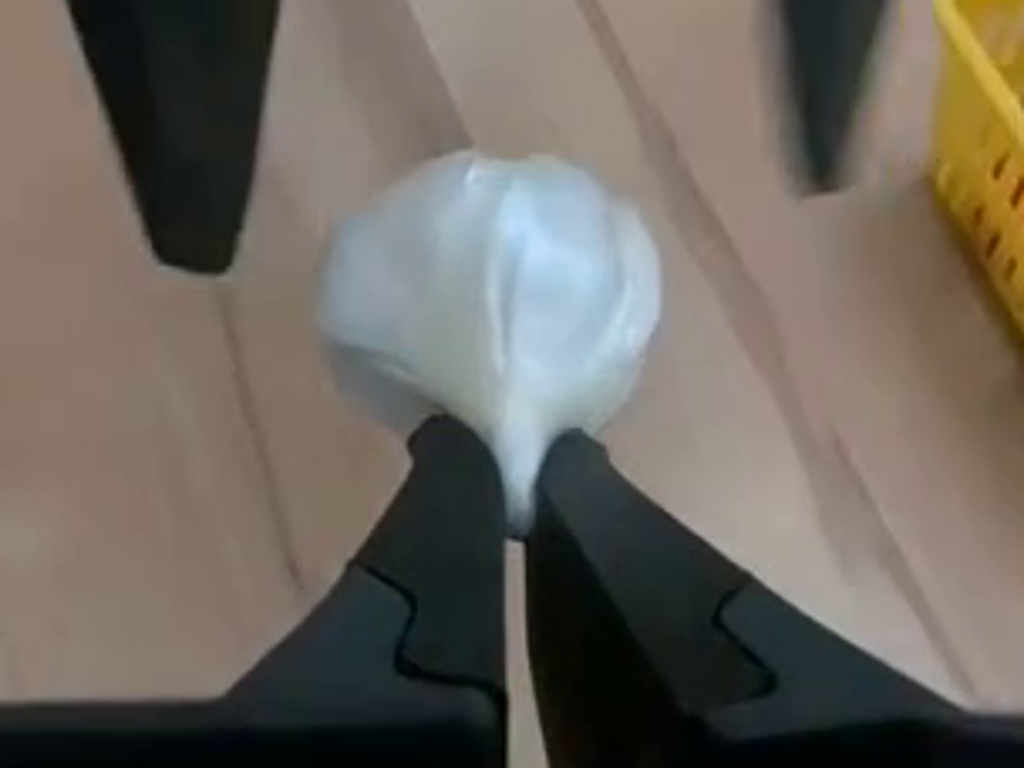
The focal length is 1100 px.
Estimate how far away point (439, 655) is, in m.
0.063
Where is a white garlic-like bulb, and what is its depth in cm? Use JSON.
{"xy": [493, 298], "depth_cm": 10.8}
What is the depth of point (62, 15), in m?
0.307
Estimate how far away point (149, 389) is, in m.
0.255
